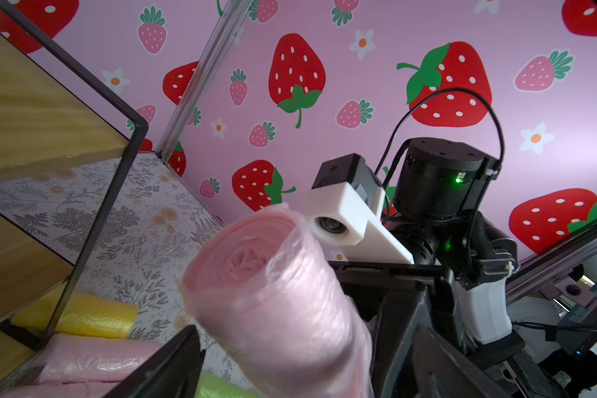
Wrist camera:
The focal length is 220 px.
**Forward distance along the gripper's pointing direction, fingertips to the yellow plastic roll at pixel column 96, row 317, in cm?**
17.4 cm along the approach axis.

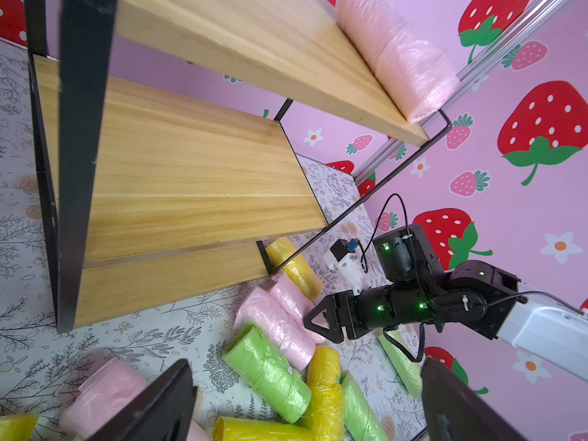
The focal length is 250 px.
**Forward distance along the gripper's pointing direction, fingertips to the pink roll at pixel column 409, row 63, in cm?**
19.7 cm along the approach axis.

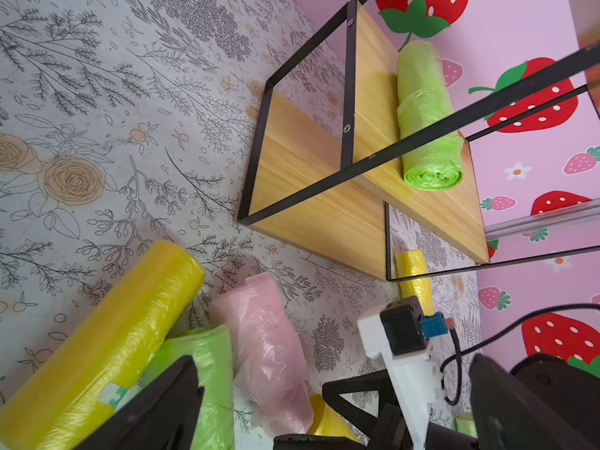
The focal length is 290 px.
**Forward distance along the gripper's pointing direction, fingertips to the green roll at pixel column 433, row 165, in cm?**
16.9 cm along the approach axis.

